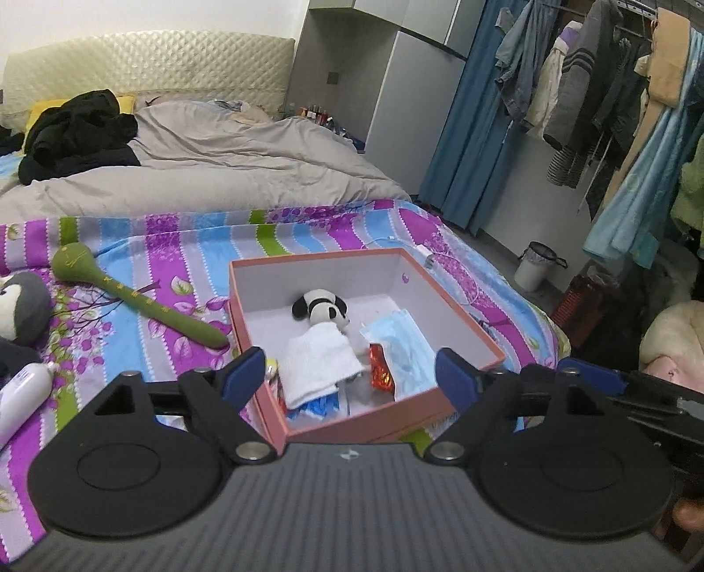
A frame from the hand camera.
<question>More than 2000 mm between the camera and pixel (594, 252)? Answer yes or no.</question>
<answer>No.</answer>
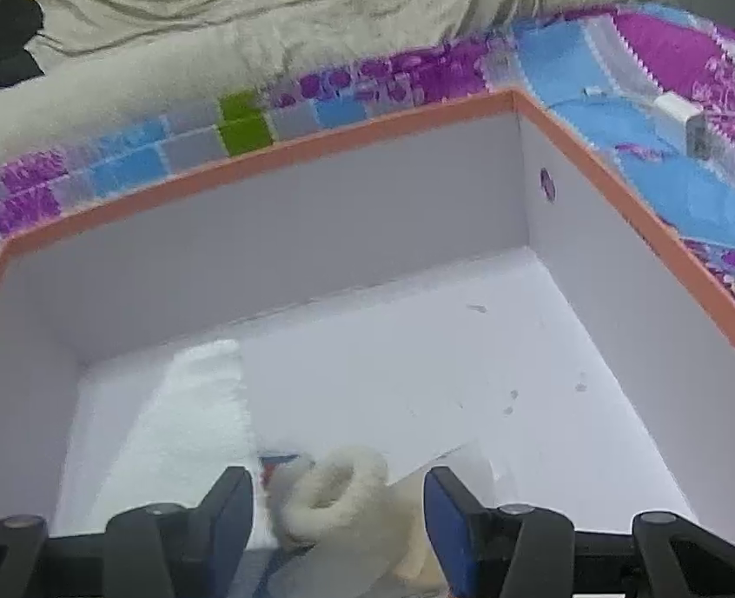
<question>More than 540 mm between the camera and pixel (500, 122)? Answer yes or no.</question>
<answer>No.</answer>
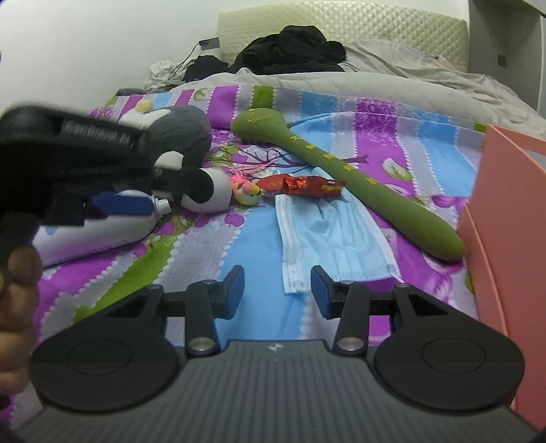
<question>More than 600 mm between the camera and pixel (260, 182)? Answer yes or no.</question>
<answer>No.</answer>
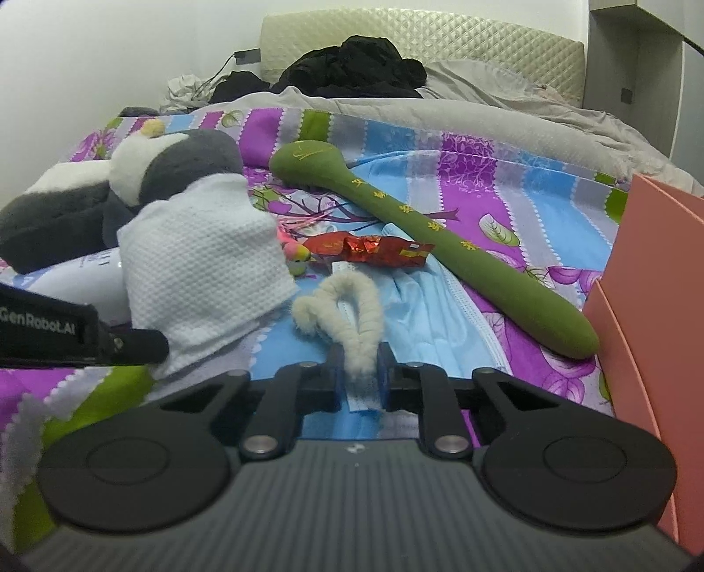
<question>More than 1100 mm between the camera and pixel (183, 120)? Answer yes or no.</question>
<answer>No.</answer>
